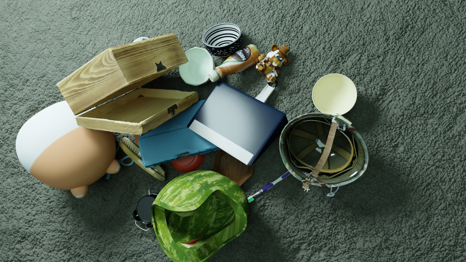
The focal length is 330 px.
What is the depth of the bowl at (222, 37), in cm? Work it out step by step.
Edges: (202, 39), (242, 39)
Real span across the line of sight ≈ 12.3 cm
Span in pixels = 242 - 202 = 40 px
Distance = focal length × real span / span in pixels = 330 × 12.3 / 40 = 101.5 cm
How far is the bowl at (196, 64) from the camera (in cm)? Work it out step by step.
Edges: (196, 47), (196, 86)
Real span across the line of sight ≈ 12.1 cm
Span in pixels = 86 - 47 = 39 px
Distance = focal length × real span / span in pixels = 330 × 12.1 / 39 = 102.4 cm
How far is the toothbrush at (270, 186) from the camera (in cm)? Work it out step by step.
Edges: (248, 200), (290, 172)
Real span across the line of sight ≈ 14.9 cm
Span in pixels = √((290 - 248)² + (200 - 172)²) = 50 px
Distance = focal length × real span / span in pixels = 330 × 14.9 / 50 = 98.3 cm
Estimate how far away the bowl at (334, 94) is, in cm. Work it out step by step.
Edges: (311, 94), (357, 94)
Real span across the line of sight ≈ 12.9 cm
Span in pixels = 357 - 311 = 46 px
Distance = focal length × real span / span in pixels = 330 × 12.9 / 46 = 92.5 cm
